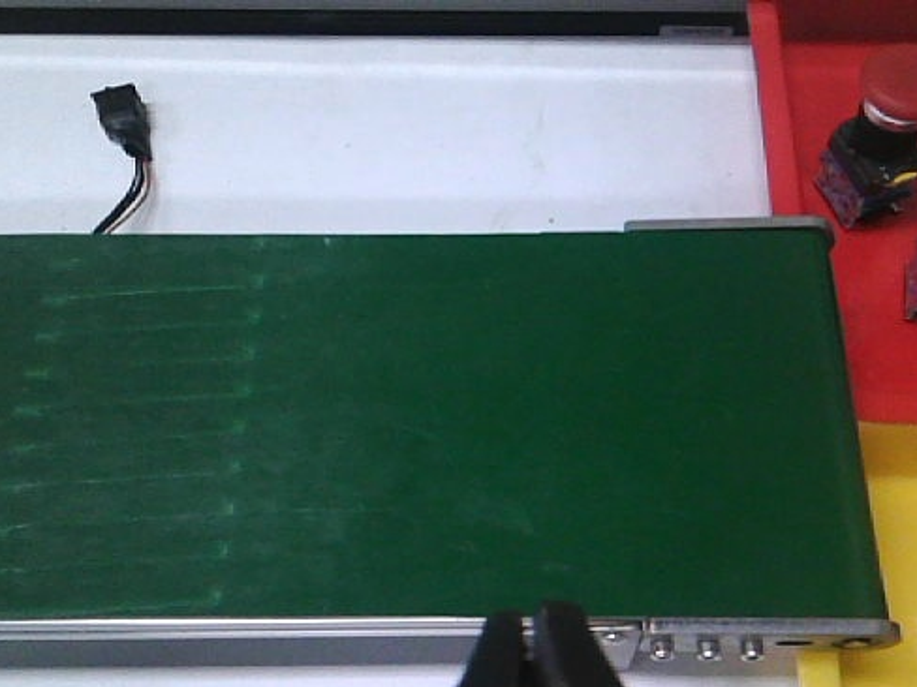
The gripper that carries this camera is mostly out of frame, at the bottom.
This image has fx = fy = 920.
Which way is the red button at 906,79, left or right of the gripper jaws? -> right
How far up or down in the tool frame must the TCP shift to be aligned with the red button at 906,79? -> 71 mm up
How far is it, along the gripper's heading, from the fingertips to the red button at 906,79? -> about 301 mm
